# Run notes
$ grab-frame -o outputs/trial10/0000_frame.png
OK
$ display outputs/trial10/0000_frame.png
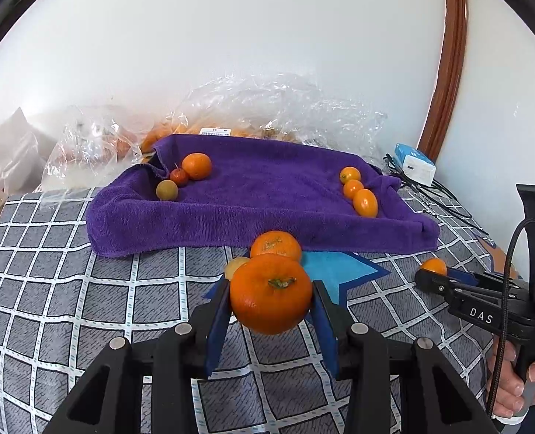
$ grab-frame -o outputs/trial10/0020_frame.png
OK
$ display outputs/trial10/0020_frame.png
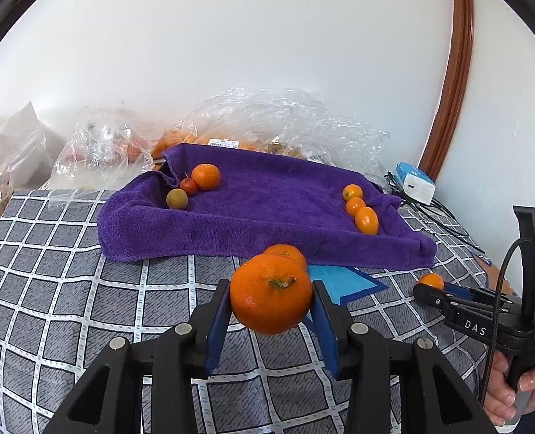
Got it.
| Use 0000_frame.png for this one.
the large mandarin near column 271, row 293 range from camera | 93 mm |
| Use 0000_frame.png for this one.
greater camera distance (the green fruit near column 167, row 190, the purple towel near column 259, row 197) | the purple towel |
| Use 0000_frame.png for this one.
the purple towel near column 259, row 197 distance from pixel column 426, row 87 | 660 mm |
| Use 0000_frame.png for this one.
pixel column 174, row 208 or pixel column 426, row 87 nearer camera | pixel column 174, row 208 |
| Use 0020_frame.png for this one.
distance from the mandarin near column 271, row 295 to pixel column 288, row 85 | 483 mm |
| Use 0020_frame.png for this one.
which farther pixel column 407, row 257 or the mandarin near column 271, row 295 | pixel column 407, row 257 |
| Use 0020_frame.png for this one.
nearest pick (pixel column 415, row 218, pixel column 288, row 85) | pixel column 415, row 218 |
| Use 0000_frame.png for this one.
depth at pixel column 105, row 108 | 278 mm |
